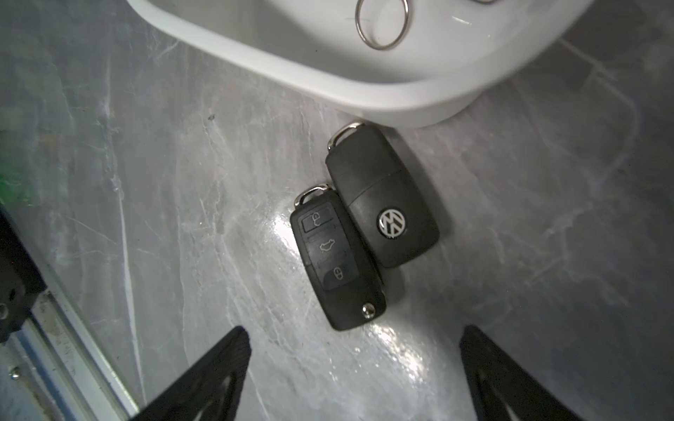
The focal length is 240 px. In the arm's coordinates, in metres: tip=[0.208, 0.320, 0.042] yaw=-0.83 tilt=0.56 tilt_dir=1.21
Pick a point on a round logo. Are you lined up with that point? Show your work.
Round logo: at (392, 223)
Where the gripper would land: (356, 320)
Error right in the picture ~ 0.017 m
Error up in the picture ~ 0.044 m
Picture right, in the arm's axes = (cos(yaw), sin(yaw)) = (cos(-0.83), sin(-0.83)) = (0.675, -0.738)
Picture up, in the arm's axes = (-sin(yaw), cos(yaw)) = (0.738, 0.675)
Move = error right * picture right + error up * picture up = 0.017 * (0.675, -0.738) + 0.044 * (0.738, 0.675) = (0.044, 0.017) m
New position = tip + move = (0.208, 0.320) + (0.044, 0.017) = (0.252, 0.337) m
Length of the move = sqrt(0.044**2 + 0.017**2) = 0.047 m
Lined up (within 0.02 m)? 0.047 >= 0.02, so no
